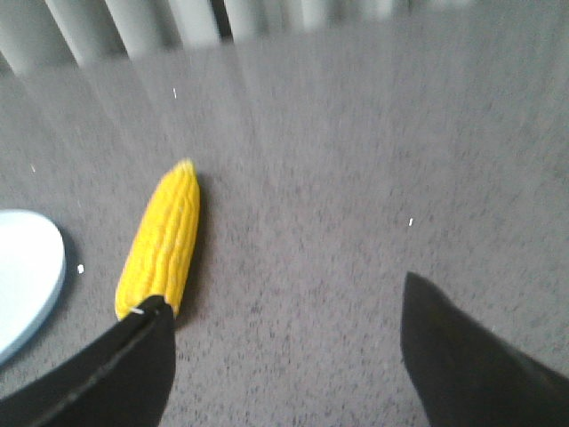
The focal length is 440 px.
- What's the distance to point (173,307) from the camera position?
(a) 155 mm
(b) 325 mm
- b
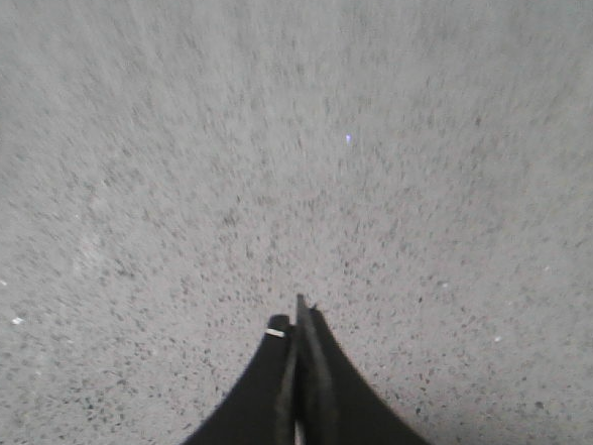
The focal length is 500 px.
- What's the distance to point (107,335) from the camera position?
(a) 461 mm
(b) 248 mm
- b
